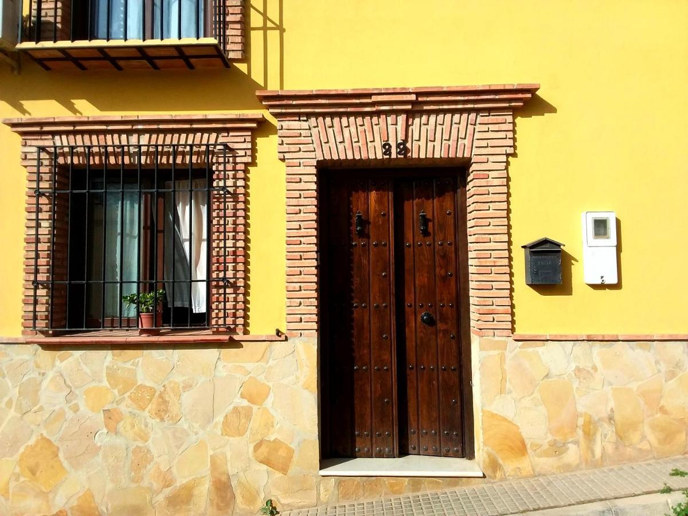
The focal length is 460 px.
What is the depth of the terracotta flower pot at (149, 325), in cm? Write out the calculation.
Endpoints: (149, 312), (149, 336)
Physical size ≈ 18.7 cm
Apparent size = 336 - 312 = 24 px
Distance = focal length × physical size / apparent size = 460 × 18.7 / 24 = 358.4 cm
